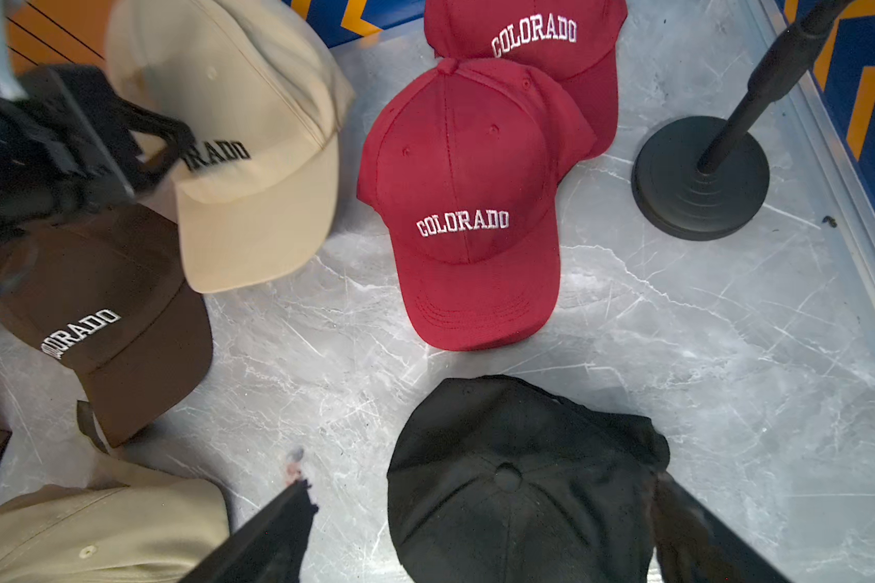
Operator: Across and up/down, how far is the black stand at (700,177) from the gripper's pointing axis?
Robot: 19.6 centimetres to the right, 4.2 centimetres up
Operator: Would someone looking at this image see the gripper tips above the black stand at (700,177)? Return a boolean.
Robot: False
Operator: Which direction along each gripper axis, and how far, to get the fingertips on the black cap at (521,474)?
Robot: 2.2 centimetres to the right, 8.7 centimetres down, 7.8 centimetres forward
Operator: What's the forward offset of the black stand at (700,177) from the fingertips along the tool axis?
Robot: 26.7 centimetres
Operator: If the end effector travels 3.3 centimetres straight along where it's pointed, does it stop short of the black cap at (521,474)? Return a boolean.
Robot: True
